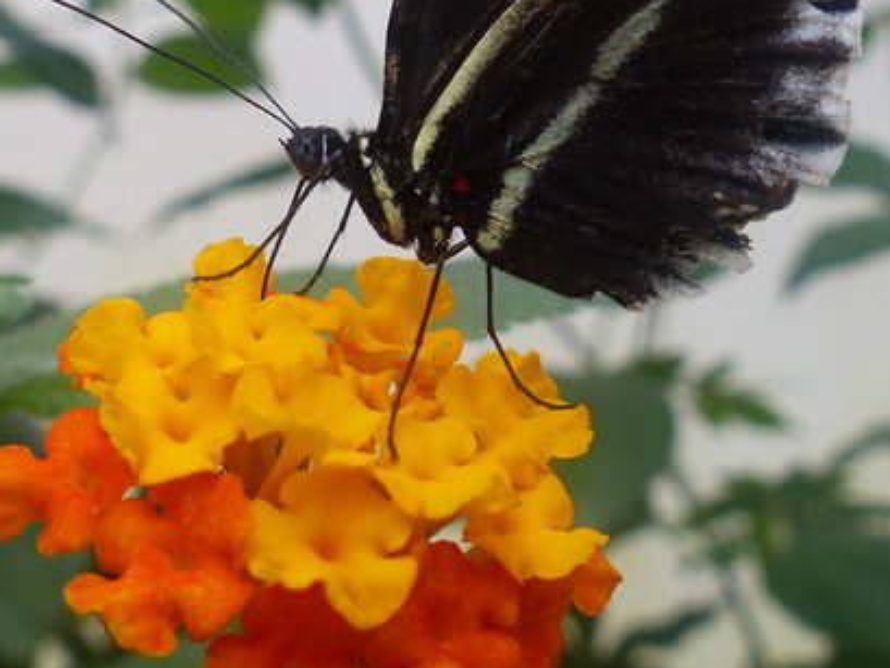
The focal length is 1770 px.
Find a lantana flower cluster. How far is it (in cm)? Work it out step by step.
Pixel: (314, 510)
Edges: (62, 366), (590, 612)
Apparent size = sqrt((590 - 62)^2 + (612 - 366)^2) = 582 px
Actual size ≈ 2.4 cm
Distance from the camera = focal length * actual size / apparent size = 1770 * 2.4 / 582 = 7.3 cm
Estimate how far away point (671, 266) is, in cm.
9.4
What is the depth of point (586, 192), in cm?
9.6
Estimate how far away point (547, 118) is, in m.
0.097
